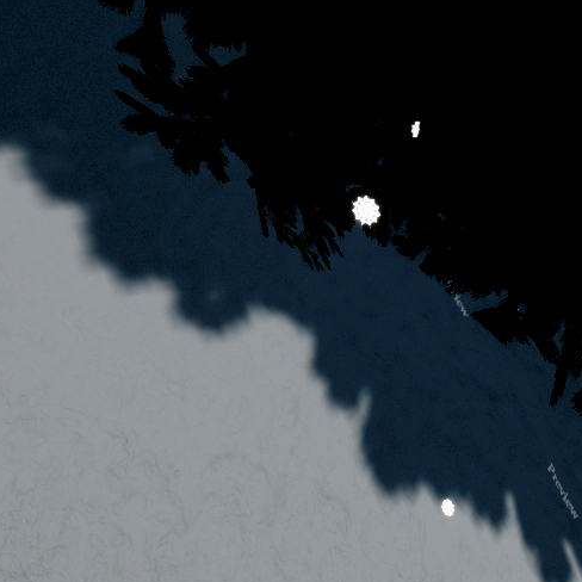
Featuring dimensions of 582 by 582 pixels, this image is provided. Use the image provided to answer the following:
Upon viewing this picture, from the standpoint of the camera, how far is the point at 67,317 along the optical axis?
2.35 m

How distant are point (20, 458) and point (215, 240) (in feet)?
6.34

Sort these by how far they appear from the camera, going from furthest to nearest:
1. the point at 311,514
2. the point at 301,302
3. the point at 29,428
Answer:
the point at 301,302
the point at 311,514
the point at 29,428

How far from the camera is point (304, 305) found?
3.41m

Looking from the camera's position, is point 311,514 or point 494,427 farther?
point 494,427

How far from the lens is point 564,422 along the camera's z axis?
504 cm

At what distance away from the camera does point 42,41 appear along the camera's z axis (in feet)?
9.61

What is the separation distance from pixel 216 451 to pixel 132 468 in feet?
1.76

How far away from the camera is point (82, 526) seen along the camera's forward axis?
80.1 inches

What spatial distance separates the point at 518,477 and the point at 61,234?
4.90 m

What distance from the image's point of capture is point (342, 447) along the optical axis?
3109 mm

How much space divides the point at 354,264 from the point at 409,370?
119cm

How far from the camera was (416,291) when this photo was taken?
4.34 metres

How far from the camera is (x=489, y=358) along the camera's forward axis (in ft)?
15.2

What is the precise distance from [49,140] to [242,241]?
159 centimetres

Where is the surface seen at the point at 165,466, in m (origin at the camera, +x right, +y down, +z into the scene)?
(-0.79, 1.10, 2.35)

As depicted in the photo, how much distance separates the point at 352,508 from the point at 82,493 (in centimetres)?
193

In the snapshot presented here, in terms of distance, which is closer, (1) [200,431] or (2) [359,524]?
(1) [200,431]

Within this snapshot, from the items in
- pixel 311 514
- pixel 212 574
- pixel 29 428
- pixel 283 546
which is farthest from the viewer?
pixel 311 514

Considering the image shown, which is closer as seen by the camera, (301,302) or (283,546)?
(283,546)

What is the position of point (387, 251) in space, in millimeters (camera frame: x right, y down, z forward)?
(1068, -448, 4313)

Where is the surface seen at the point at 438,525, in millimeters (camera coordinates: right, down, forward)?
(1272, 2031, 3340)

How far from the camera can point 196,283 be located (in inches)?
115
